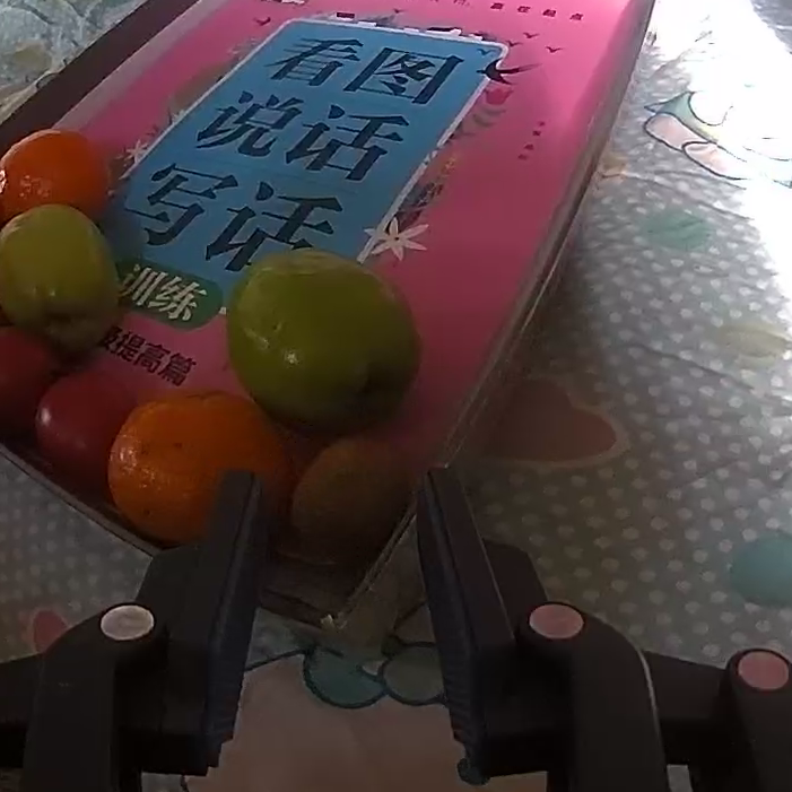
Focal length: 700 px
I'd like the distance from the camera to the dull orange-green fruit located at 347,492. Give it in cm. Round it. 14
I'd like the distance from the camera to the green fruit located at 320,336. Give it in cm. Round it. 15
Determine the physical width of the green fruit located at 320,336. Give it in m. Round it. 0.05
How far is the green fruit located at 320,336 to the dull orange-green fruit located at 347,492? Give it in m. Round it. 0.03
